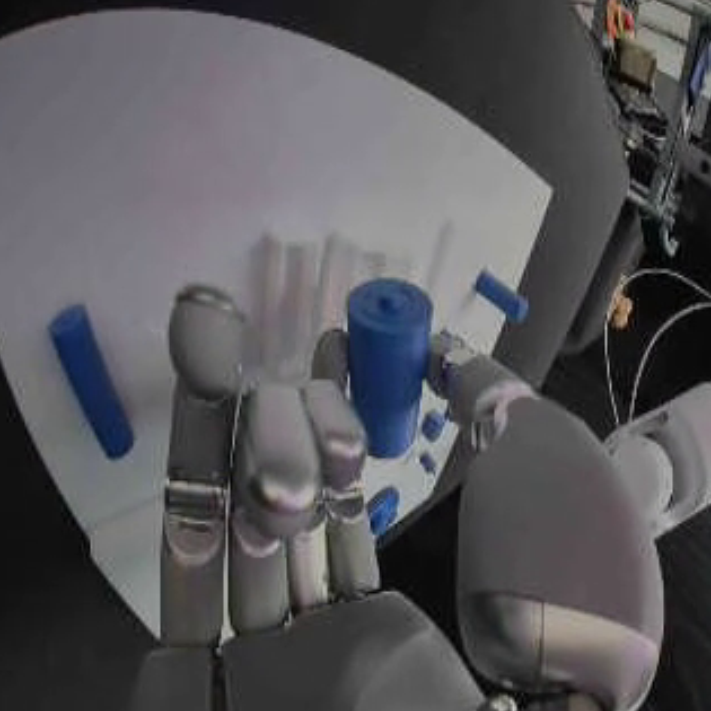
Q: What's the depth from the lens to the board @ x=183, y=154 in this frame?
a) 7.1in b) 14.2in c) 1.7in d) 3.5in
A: d
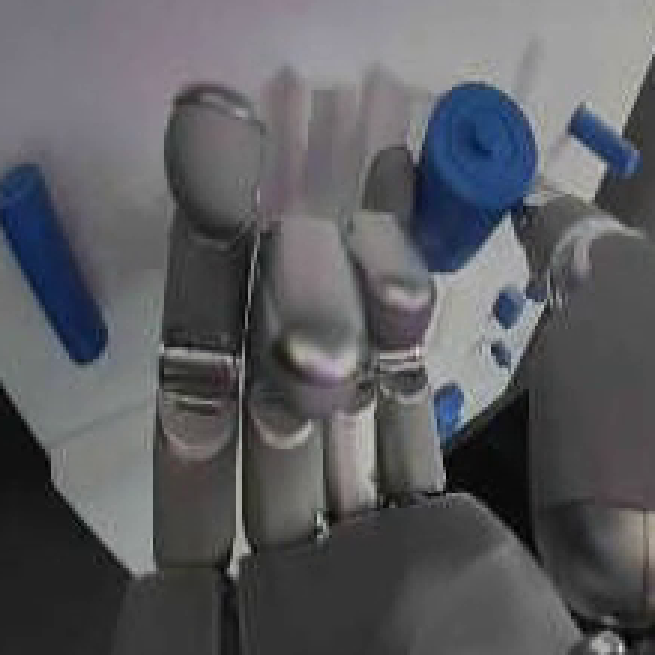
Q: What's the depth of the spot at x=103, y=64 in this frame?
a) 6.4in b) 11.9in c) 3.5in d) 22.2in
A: c
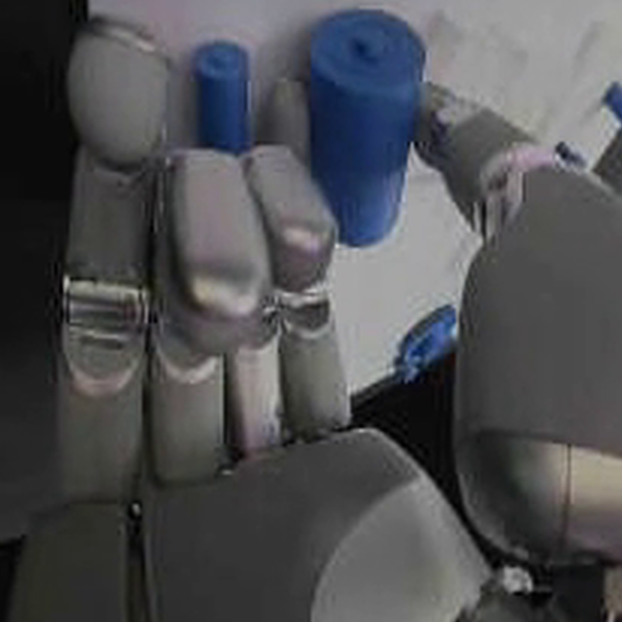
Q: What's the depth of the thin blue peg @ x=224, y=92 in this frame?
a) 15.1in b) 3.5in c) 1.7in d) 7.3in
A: b
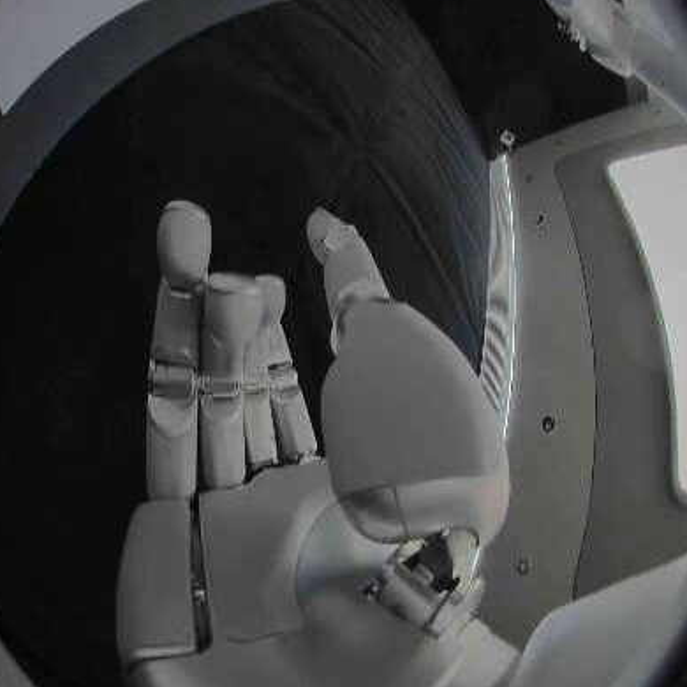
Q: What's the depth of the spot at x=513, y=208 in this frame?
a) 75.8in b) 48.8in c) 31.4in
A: a
